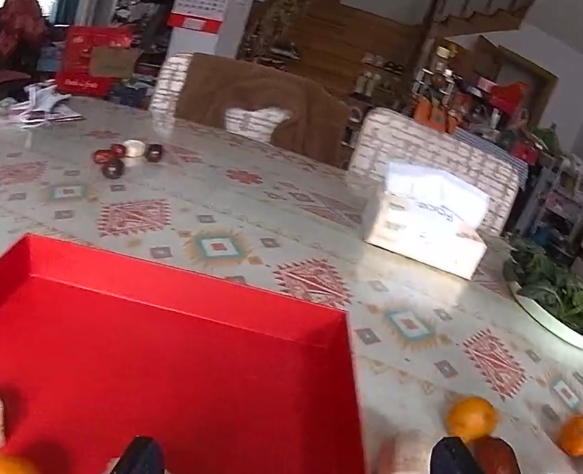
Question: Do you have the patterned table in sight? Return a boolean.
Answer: True

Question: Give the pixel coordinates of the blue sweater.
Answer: I can't tell, because I don't see any blue sweater.

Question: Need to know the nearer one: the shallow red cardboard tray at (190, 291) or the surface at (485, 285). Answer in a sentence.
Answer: The nearer to the camera, of the shallow red cardboard tray at (190, 291) and the surface at (485, 285), is the shallow red cardboard tray at (190, 291).

